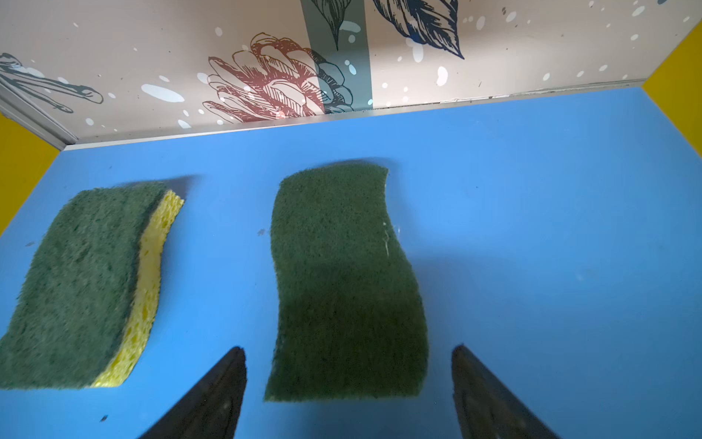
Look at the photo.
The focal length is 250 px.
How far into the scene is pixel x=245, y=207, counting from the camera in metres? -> Around 0.18 m.
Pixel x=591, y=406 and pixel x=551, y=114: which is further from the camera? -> Pixel x=551, y=114.
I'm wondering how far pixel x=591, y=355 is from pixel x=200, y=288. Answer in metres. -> Around 0.21 m.
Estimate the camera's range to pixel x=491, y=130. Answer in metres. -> Around 0.18 m.
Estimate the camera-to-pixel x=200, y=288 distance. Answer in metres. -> Around 0.15 m.
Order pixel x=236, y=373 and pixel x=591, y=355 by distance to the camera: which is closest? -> Pixel x=236, y=373.
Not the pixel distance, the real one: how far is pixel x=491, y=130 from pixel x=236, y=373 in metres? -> Around 0.20 m.
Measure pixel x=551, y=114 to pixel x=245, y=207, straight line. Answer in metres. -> Around 0.23 m.
